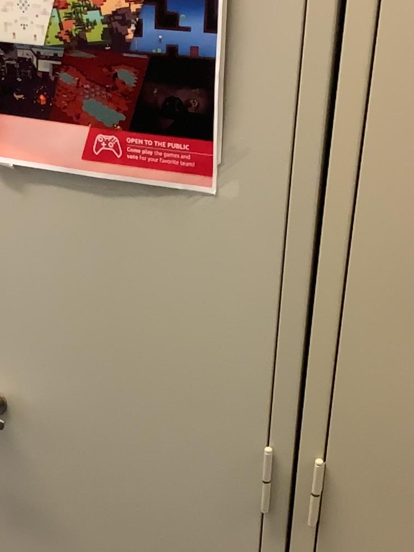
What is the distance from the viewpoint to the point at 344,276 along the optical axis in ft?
3.15

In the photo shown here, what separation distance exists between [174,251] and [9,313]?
0.27 meters

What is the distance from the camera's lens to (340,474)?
1035 mm

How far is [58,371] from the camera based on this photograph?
1159 millimetres

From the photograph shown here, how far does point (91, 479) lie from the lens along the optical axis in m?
1.19

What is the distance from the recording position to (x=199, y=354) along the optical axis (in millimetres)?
1063

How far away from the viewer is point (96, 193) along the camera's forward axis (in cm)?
105

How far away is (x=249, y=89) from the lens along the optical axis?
0.94 m

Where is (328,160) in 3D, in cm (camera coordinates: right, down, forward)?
(13, -12, 92)

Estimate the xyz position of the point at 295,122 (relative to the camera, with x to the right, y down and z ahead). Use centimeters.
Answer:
(9, -16, 93)

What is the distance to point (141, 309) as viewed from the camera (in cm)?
108

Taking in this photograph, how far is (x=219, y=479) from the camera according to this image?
111cm

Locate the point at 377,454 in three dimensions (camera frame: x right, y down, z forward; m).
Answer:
(0.19, 0.20, 1.01)
